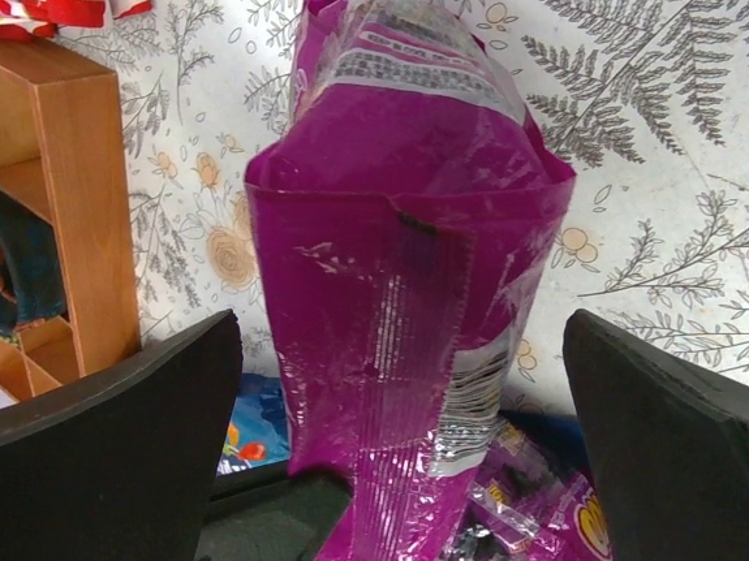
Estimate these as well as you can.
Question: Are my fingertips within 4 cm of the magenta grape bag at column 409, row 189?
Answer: No

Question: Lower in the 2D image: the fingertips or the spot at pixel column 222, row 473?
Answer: The spot at pixel column 222, row 473

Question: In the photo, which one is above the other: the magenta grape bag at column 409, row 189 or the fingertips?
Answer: The magenta grape bag at column 409, row 189

